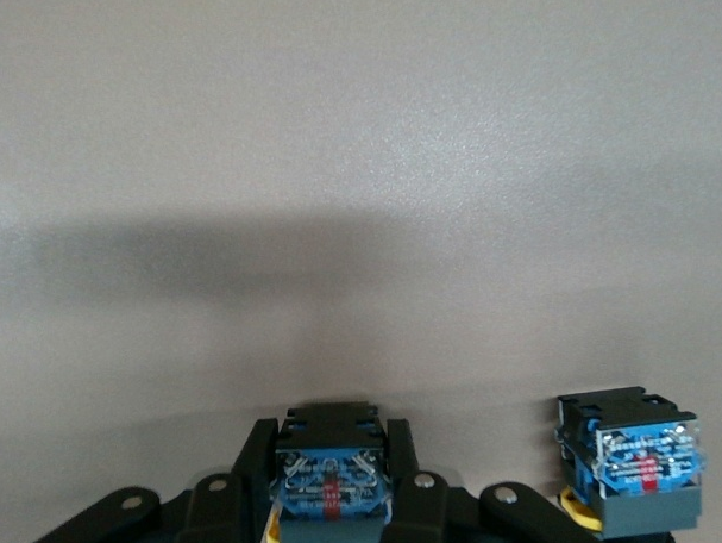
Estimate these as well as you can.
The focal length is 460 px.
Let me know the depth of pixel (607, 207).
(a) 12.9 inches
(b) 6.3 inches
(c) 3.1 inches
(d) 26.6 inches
(b) 6.3 inches
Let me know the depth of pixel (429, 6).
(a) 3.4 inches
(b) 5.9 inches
(b) 5.9 inches
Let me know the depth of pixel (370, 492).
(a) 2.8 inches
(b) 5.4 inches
(b) 5.4 inches
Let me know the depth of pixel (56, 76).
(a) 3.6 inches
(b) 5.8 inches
(b) 5.8 inches
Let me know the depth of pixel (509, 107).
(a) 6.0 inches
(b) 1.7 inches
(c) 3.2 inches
(a) 6.0 inches
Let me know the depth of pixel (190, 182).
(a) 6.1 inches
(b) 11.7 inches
(a) 6.1 inches
